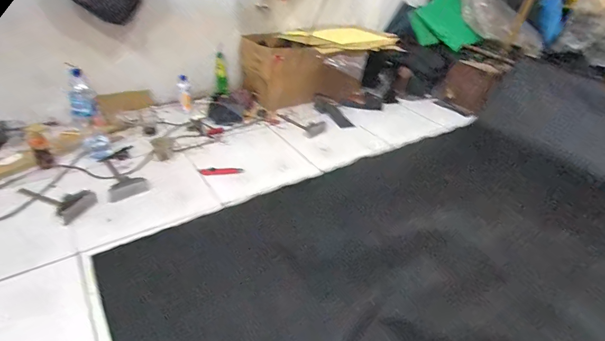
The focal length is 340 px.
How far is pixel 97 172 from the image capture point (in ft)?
3.89

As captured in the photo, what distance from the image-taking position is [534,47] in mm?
2208

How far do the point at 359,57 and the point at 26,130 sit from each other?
1427 millimetres

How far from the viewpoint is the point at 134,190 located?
1.08 meters

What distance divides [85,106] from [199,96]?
1.865 ft

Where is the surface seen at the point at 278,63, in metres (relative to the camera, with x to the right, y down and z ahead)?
(-0.106, -0.471, 1.506)

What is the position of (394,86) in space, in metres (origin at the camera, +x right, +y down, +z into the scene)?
(0.523, -0.478, 1.934)

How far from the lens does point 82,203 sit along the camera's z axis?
102.0 centimetres

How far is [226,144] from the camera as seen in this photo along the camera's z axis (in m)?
1.44

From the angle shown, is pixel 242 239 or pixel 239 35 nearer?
pixel 242 239

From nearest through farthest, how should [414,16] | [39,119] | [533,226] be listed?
1. [533,226]
2. [39,119]
3. [414,16]

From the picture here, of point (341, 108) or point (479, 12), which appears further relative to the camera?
point (479, 12)

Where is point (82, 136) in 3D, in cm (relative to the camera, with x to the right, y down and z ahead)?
(-84.4, -13.1, 130.7)

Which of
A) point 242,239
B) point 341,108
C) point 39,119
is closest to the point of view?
point 242,239

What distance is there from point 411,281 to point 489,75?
5.397ft

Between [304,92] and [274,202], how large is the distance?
79.5 cm

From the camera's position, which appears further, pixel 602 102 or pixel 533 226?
pixel 602 102

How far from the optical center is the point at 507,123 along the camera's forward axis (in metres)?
2.01

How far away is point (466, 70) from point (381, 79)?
2.040ft

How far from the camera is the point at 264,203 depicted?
111.5 cm

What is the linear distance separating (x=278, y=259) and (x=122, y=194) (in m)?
0.53

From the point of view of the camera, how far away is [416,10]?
6.696 feet

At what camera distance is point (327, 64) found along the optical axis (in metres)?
1.61
